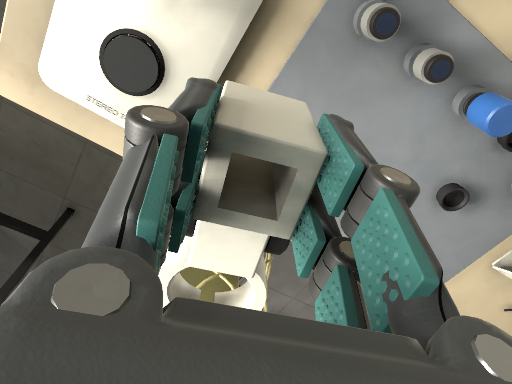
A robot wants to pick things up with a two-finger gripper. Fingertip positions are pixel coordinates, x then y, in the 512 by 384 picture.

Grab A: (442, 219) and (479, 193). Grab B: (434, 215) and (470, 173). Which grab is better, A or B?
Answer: B

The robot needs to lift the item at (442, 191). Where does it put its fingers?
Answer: [[431, 207], [470, 181]]

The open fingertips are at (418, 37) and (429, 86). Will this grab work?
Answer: Yes

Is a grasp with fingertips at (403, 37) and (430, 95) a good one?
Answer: Yes

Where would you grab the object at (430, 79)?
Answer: [[409, 86], [441, 36]]

